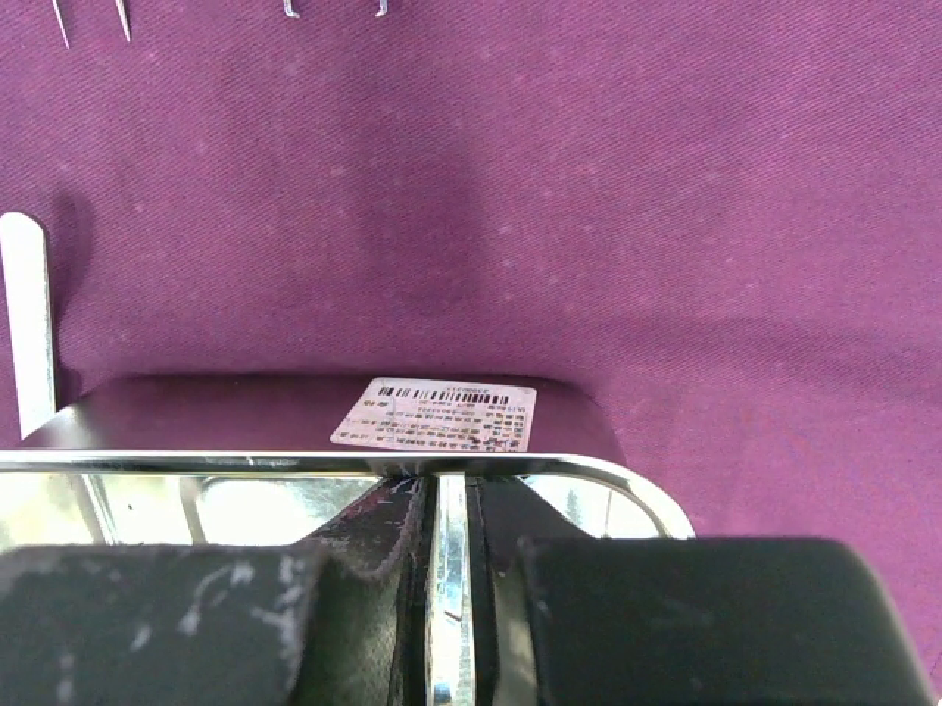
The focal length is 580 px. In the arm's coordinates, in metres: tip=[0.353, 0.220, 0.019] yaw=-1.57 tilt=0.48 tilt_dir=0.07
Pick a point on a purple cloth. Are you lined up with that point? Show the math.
Purple cloth: pixel (663, 206)
Spot straight below the gripper: (456, 436)
Error right in the image ~ 0.044 m
Error up in the image ~ 0.060 m
Image right, in the arm's axes = (cos(yaw), sin(yaw)) = (cos(-1.57), sin(-1.57)) = (0.001, -1.000)
Image up, in the arm's axes = (-sin(yaw), cos(yaw)) = (1.000, 0.001)
Move = error right * image right + error up * image up = 0.044 * (0.001, -1.000) + 0.060 * (1.000, 0.001) = (0.060, -0.044) m
Goal = tip + move = (0.353, 0.220) + (0.060, -0.044) = (0.413, 0.176) m
Length of the move = sqrt(0.060**2 + (-0.044)**2) = 0.074 m
Lined up (within 0.02 m)? 0.074 >= 0.02, so no
